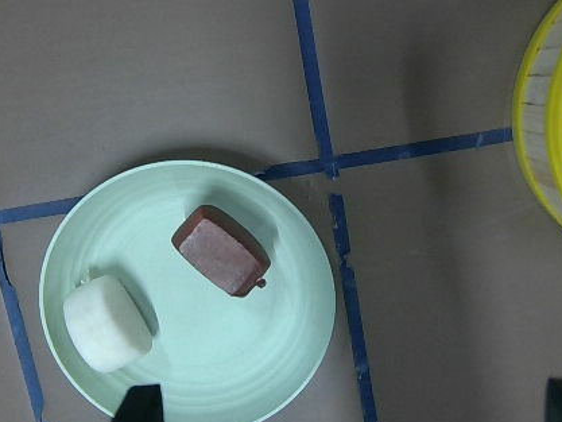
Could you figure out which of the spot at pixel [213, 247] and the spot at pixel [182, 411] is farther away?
The spot at pixel [182, 411].

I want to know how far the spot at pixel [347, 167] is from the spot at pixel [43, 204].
Approximately 0.212 m.

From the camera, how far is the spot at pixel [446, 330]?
Approximately 0.460 m.

